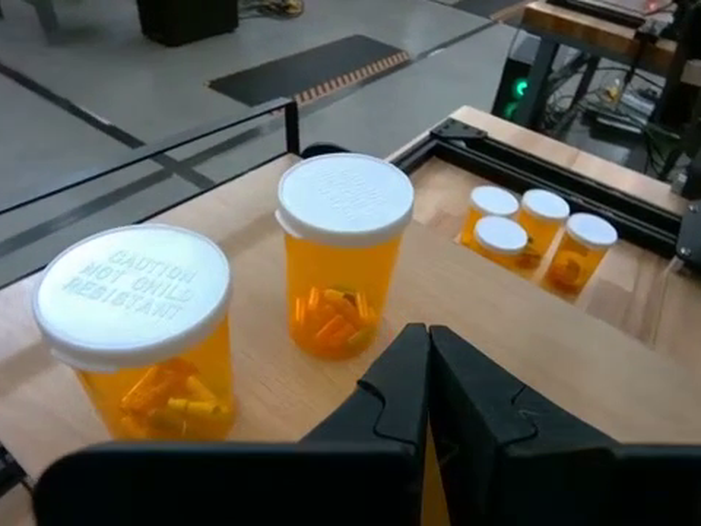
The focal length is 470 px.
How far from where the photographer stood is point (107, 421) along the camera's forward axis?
0.13 metres

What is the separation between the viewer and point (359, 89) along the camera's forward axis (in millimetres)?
2504

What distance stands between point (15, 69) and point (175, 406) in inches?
112.73

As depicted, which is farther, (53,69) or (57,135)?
(53,69)

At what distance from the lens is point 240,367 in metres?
0.17

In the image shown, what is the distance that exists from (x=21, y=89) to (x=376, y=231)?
8.800 ft

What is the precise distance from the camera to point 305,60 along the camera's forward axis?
2.71 meters

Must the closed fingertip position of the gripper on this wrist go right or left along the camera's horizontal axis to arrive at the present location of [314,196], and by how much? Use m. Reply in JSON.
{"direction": "left", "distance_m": 0.030}

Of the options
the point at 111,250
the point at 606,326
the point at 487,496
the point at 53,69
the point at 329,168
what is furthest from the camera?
the point at 53,69

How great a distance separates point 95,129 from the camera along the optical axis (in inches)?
81.46

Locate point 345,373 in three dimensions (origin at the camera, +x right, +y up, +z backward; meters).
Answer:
(-0.001, -0.040, -0.174)

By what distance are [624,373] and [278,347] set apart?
0.14m

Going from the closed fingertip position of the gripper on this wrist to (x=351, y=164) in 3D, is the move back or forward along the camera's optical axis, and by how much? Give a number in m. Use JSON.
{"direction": "forward", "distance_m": 0.041}

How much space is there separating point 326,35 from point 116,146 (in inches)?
61.96

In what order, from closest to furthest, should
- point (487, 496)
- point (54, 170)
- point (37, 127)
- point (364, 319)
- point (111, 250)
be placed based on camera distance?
1. point (487, 496)
2. point (111, 250)
3. point (364, 319)
4. point (54, 170)
5. point (37, 127)

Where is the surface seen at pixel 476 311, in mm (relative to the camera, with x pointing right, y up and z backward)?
(54, -21, -199)

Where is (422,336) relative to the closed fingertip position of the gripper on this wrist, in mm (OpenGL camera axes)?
(-4, 5, 10)

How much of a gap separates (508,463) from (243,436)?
0.12m

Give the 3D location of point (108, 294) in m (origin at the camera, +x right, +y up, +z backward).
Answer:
(-0.053, -0.007, -0.108)

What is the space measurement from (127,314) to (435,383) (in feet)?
0.22

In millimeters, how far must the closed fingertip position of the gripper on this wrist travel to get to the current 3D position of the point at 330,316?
65

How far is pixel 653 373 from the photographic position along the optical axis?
0.601 ft

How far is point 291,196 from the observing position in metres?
0.14

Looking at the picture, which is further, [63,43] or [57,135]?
[63,43]

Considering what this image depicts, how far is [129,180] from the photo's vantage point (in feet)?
5.87

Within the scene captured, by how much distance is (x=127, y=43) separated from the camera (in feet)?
8.77
